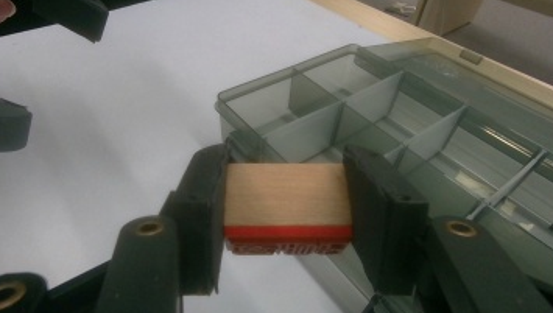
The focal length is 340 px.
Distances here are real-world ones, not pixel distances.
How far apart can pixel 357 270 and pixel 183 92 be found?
0.649 feet

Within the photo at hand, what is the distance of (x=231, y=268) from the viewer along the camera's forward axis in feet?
0.594

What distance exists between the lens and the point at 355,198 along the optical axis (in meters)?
0.087

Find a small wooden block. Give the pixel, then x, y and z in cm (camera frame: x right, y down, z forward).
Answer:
[287,195], at (0.3, 1.0, 8.9)

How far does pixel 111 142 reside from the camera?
237 mm

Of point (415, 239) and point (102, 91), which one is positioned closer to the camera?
point (415, 239)

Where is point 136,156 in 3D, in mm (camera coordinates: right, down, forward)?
(-98, 0, 230)

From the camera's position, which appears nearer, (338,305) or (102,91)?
(338,305)

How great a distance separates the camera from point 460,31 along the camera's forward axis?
6.202ft

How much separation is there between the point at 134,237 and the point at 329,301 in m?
0.138

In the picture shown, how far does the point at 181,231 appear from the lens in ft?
0.224

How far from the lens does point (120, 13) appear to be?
37.7cm

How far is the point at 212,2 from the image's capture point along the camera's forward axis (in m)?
0.413

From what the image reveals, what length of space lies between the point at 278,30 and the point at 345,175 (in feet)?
1.033

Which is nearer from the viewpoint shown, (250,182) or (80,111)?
(250,182)

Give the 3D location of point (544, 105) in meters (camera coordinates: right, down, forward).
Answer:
(0.227, -0.044, 0.300)

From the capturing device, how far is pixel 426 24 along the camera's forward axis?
1668 millimetres

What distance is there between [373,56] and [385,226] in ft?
0.722
